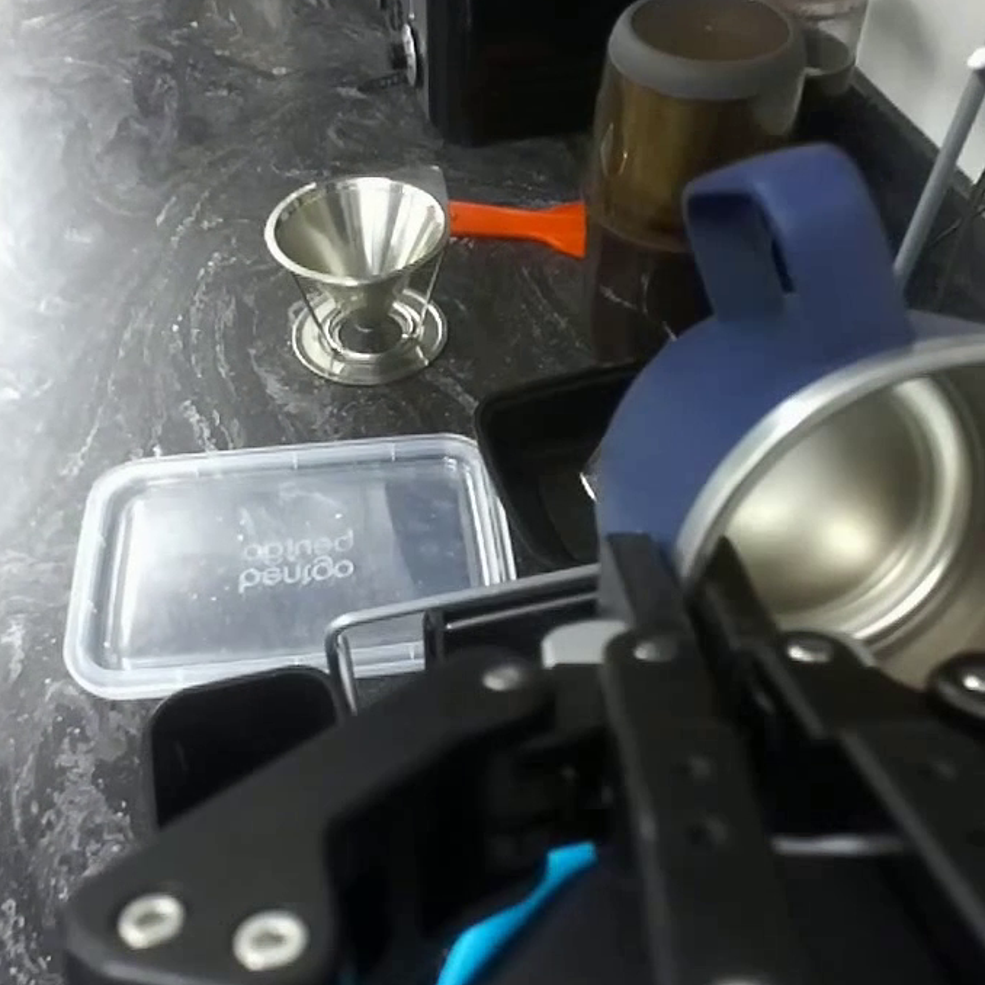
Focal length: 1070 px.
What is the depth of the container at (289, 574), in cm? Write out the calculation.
Physical size ≈ 22.2 cm
Edges: (69, 592), (503, 520)
Size in pixels = sqrt((503 - 69)^2 + (592 - 520)^2) = 440 px
Distance = focal length * physical size / size in pixels = 1070 * 22.2 / 440 = 54.0 cm
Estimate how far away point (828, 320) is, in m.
0.154
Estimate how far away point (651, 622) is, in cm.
13.8
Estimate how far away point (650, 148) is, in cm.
52.9
